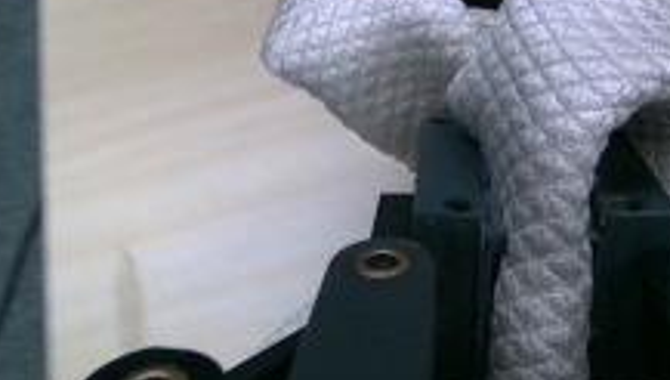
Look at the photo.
The estimated depth of the cloth seen at (575, 50) from the camera is 8.0 centimetres.
Relative to the camera, the spot at (242, 29) is deeper than the spot at (180, 288) by 4.9 centimetres.
Out of the spot at (520, 233) and the spot at (359, 29), closest to the camera is the spot at (520, 233).
